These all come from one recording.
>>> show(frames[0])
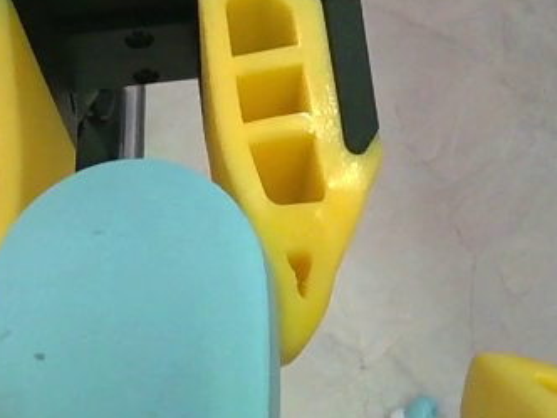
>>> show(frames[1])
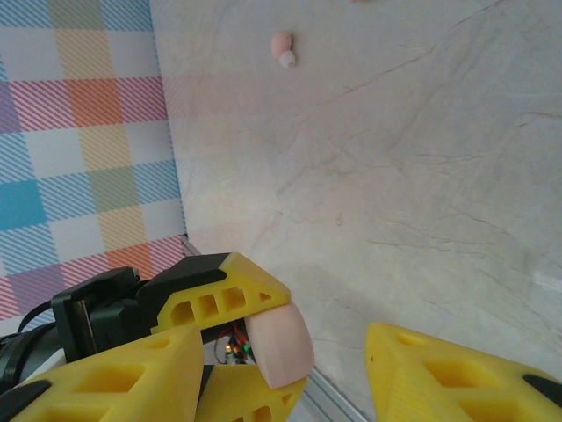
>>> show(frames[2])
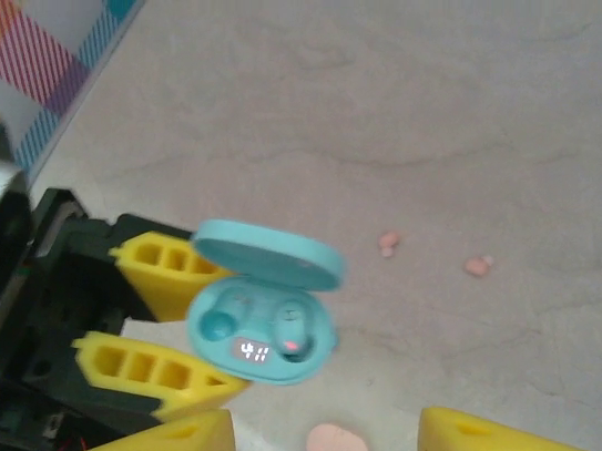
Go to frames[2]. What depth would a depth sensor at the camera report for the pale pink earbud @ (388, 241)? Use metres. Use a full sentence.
The camera sees the pale pink earbud @ (388, 241) at a depth of 0.434 meters.
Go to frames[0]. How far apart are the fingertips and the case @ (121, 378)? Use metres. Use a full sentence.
The distance from the fingertips to the case @ (121, 378) is 0.020 meters.
